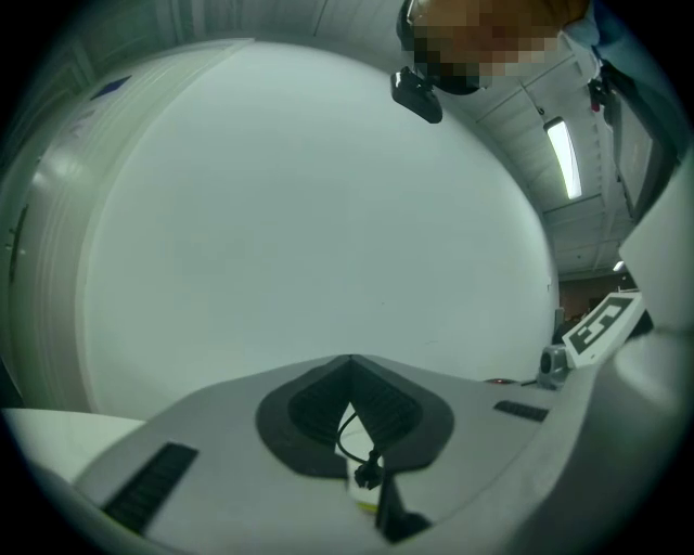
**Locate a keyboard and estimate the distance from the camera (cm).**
can't see any keyboard

